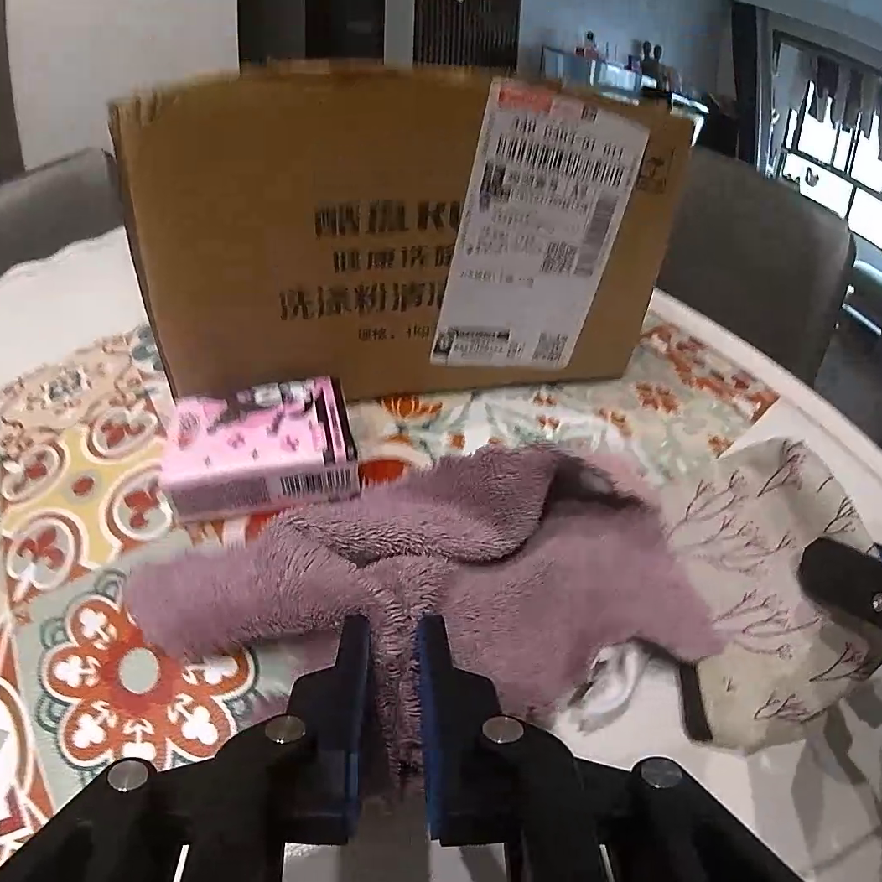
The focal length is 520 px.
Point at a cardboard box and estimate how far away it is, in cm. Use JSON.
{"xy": [293, 201], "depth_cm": 15.6}
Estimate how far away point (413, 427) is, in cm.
22.8
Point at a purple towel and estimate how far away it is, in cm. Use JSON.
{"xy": [540, 553], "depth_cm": 13.9}
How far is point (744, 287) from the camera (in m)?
0.34
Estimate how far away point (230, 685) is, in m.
0.14
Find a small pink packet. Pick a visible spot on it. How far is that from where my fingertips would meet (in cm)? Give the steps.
Where the fingertips would meet: pixel (391, 636), depth ≈ 13.1 cm
Small pink packet: pixel (274, 443), depth ≈ 17.7 cm
Ahead = object depth − fingertip depth = 17.7 − 13.1 = 4.6 cm
Right of the fingertips ≈ -4.1 cm
Down from the fingertips ≈ -5.5 cm
Distance = √(ahead² + right² + down²) = √(4.6² + (-4.1)² + (-5.5)²) = 8.3 cm
